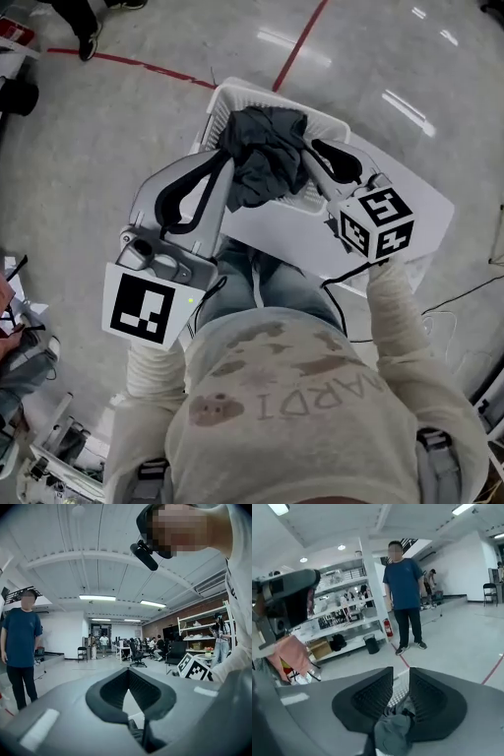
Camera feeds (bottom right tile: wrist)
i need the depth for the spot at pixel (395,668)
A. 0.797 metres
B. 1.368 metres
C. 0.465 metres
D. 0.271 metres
B.
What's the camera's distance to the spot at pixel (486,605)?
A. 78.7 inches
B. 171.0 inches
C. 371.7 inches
A.
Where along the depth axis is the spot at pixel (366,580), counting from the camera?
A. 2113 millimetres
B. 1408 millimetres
A.
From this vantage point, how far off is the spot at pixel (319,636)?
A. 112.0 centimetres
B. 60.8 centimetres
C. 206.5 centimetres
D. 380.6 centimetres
C.
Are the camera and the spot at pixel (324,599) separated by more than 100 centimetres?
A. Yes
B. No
A.
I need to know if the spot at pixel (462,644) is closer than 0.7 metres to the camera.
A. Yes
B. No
B.
